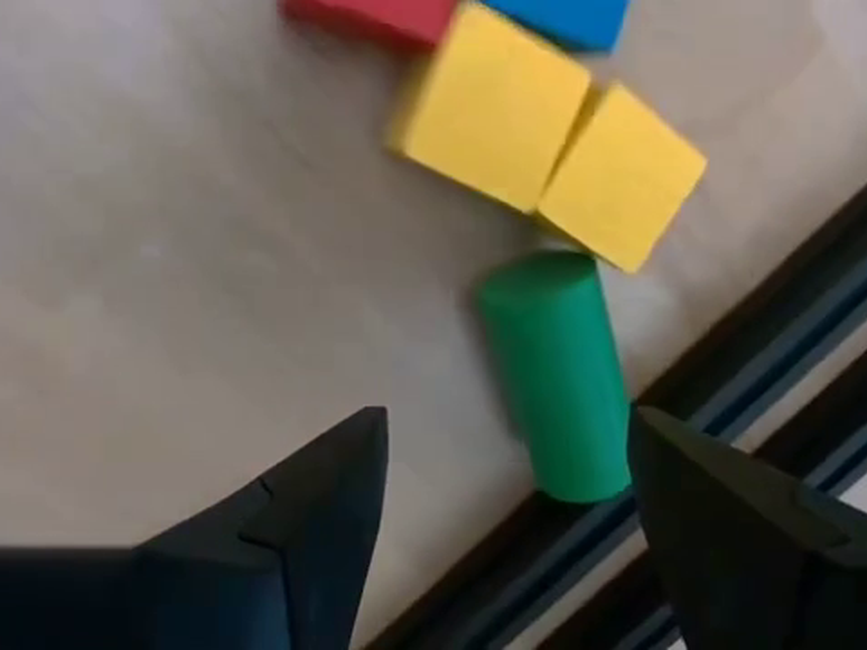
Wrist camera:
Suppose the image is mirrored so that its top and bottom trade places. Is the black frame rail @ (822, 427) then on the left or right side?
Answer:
right
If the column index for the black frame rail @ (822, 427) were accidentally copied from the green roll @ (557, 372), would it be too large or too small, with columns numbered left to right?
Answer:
too small
